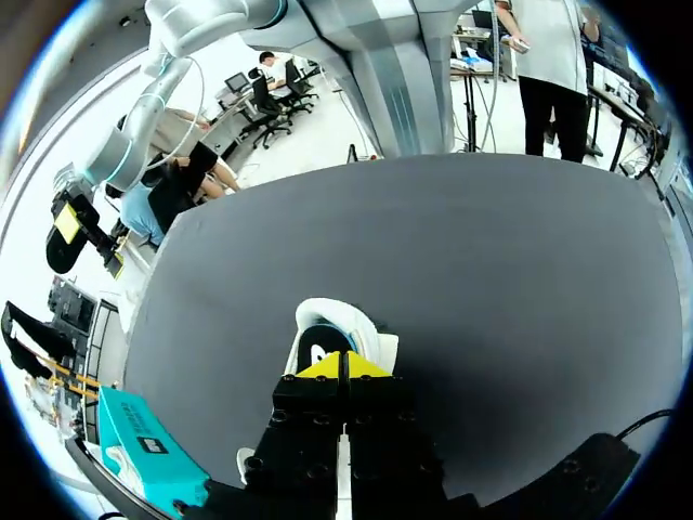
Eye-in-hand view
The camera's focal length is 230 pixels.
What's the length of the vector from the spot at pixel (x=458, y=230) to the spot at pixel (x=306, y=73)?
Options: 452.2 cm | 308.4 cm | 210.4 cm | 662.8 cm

662.8 cm

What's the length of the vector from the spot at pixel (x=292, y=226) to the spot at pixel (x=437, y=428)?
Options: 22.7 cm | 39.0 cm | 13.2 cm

39.0 cm

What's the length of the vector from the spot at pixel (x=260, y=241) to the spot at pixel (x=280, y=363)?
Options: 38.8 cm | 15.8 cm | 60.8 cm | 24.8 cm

24.8 cm

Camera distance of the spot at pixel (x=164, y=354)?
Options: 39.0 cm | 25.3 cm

39.0 cm

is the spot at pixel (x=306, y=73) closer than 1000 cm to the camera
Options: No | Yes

Yes

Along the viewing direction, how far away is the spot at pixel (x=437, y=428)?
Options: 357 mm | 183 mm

183 mm

